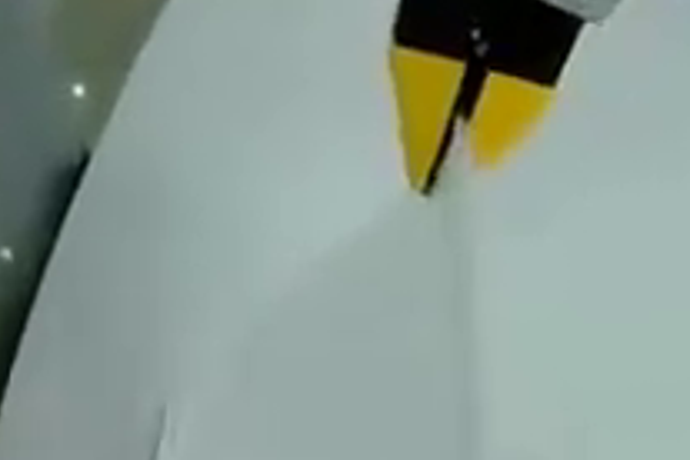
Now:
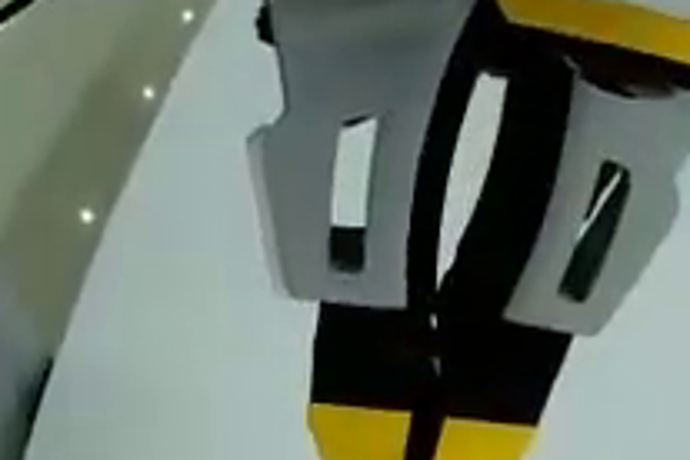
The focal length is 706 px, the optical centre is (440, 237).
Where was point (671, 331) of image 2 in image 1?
[651, 203]
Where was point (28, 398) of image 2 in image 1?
[62, 186]
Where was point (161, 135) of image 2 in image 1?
out of view
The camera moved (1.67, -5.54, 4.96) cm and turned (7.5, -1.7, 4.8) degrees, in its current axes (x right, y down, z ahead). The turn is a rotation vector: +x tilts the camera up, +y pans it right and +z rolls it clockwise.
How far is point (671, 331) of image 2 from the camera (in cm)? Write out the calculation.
Match in image 1: (651, 203)
Lens distortion: too large to triangulate
Depth by eye: about 68.0 cm
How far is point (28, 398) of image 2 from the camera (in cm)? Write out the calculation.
Match in image 1: (62, 186)
Lens distortion: too large to triangulate
Depth by eye: about 36.2 cm
